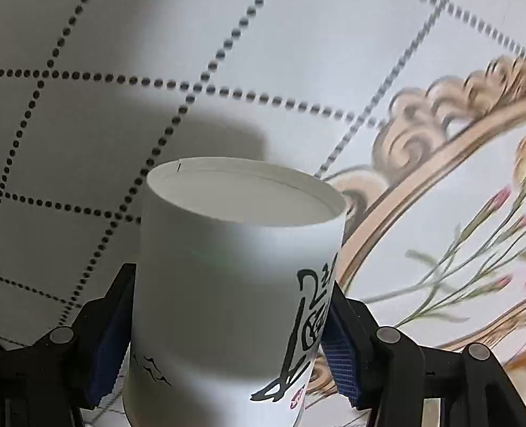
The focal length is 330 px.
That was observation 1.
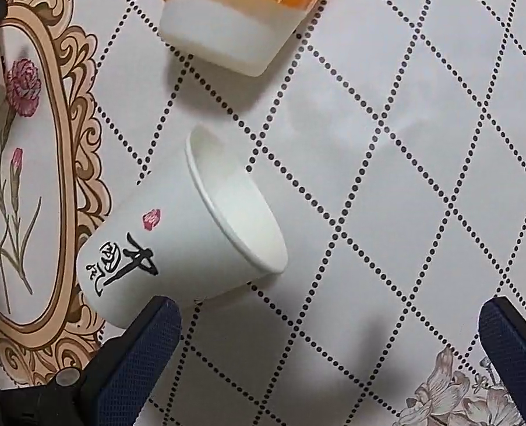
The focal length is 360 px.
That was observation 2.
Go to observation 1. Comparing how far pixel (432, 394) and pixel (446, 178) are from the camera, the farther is pixel (446, 178).
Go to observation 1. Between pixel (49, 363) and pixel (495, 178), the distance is 161 millimeters.
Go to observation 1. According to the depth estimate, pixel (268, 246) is 67 millimeters from the camera.
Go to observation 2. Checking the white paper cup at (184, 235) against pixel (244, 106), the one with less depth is the white paper cup at (184, 235).
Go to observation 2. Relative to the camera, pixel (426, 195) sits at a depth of 183 millimeters.
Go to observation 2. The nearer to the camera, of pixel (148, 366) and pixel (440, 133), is pixel (148, 366).
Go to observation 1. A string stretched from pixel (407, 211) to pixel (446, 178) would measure 20 millimeters.
